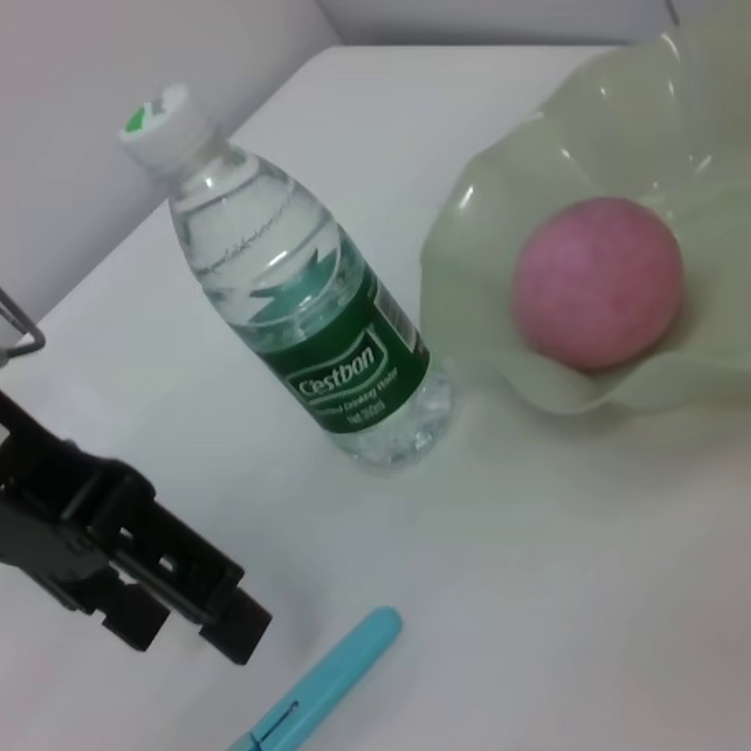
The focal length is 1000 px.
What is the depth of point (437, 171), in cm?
59.0
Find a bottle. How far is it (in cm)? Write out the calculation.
Position in the image: (295, 303)
Edges: (148, 102), (423, 452)
Size in pixels = √((423 − 148)² + (452 − 102)²) = 445 px
True size ≈ 17.8 cm
Distance = focal length × true size ÷ size in pixels = 1000 × 17.8 ÷ 445 = 40.0 cm
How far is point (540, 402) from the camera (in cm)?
33.2
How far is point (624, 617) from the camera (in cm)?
32.4
